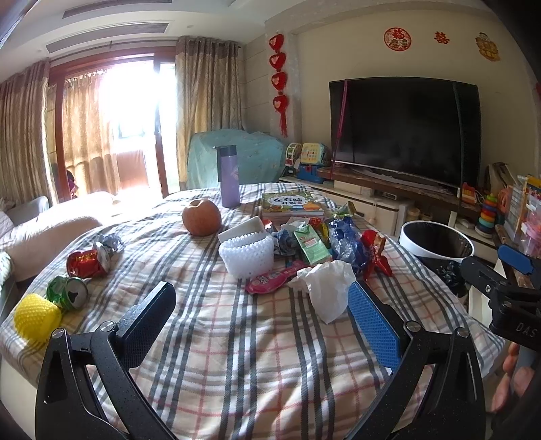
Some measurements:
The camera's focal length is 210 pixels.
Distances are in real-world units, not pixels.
point <367, 238>–point <120, 161> distance: 396 cm.
deeper object, point <367, 238> vs point <146, 151>: Point <146, 151>.
point <278, 62> distance to camera: 177 cm.
point <138, 142> distance from point <146, 151>: 23 cm.
direct distance point <278, 62>–point <117, 280>: 239 cm.
relative depth point <138, 142> wrt point <301, 55>: 144 cm.
lens-to-point <120, 161> distance: 300 cm.
point <117, 280> camera distance: 30 cm.
